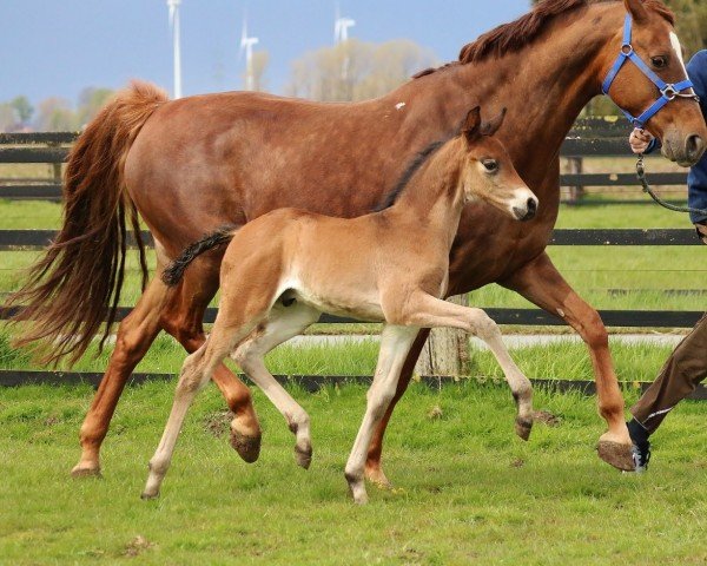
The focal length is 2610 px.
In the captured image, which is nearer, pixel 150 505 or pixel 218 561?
pixel 218 561

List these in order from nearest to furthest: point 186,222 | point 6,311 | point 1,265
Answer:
1. point 186,222
2. point 6,311
3. point 1,265

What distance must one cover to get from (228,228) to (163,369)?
21.4 ft

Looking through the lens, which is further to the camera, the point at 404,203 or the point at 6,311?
the point at 6,311

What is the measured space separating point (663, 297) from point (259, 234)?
12294 millimetres

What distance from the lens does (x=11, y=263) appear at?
30.0 m

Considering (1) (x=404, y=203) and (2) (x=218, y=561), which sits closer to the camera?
(2) (x=218, y=561)

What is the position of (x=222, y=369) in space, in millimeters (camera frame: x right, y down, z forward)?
(-729, 481, 14500)

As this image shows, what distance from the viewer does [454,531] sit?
36.9ft

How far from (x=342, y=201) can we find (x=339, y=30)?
5692 cm

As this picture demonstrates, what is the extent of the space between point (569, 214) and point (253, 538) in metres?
33.7

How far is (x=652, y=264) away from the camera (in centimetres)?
3133

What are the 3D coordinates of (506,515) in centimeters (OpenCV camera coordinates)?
(69, 105, 1180)

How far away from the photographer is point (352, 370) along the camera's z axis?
19.1 m

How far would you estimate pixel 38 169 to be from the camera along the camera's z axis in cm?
5919

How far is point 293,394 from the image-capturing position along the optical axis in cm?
1833

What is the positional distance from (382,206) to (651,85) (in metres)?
1.44

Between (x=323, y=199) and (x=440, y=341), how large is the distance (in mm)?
4855

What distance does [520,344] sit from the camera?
19719 millimetres

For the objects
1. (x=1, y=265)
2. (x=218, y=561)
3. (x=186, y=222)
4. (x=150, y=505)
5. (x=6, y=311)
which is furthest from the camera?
(x=1, y=265)

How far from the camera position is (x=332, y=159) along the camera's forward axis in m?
13.7

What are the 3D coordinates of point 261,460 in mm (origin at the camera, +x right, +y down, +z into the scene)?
(-535, 1026, 15117)

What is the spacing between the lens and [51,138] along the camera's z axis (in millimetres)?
21516
